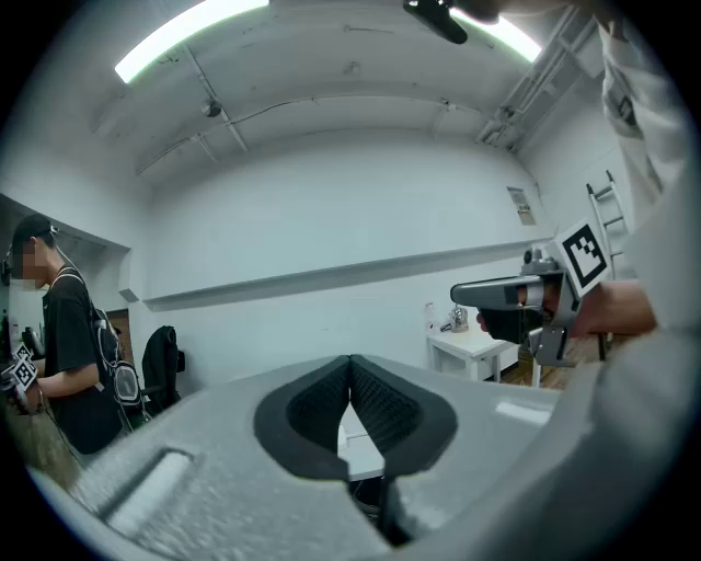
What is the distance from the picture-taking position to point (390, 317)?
141.1cm

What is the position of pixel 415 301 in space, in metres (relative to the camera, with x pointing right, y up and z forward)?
(0.594, -0.220, 1.425)

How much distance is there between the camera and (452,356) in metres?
1.31

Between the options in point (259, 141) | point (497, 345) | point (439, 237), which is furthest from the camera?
point (259, 141)

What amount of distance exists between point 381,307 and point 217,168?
2.57m

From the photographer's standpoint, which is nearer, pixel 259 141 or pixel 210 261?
pixel 210 261

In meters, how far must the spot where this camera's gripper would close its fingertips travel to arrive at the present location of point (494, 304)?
0.15

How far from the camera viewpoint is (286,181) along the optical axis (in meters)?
1.46

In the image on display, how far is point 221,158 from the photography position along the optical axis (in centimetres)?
155.4

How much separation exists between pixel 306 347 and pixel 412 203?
5.405 ft

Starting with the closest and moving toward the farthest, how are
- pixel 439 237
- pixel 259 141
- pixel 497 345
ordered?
pixel 497 345 → pixel 439 237 → pixel 259 141

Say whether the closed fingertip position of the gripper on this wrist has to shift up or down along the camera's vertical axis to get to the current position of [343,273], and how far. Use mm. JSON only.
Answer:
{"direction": "up", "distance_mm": 91}

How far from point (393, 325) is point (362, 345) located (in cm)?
32.9

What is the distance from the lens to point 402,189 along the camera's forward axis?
4.706ft

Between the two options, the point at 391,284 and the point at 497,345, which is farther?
the point at 391,284

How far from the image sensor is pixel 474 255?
1.48 metres

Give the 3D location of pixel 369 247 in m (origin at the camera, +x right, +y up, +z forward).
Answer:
(0.165, 0.255, 1.359)

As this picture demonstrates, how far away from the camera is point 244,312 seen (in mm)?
1451

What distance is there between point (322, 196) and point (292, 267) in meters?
0.71

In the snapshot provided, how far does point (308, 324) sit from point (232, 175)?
1.89m

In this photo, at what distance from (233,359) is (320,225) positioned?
5.238 feet

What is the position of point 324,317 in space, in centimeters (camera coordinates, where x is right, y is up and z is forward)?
(-22.3, -35.2, 142.8)

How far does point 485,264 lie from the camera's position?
57.42 inches

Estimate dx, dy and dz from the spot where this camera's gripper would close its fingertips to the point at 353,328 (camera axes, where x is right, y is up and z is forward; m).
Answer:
(0.021, -0.390, 1.296)

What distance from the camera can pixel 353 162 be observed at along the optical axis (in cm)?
148.1

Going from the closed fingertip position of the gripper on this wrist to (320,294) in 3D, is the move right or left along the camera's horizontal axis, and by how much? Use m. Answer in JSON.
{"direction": "left", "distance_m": 0.273}

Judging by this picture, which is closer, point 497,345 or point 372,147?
point 497,345
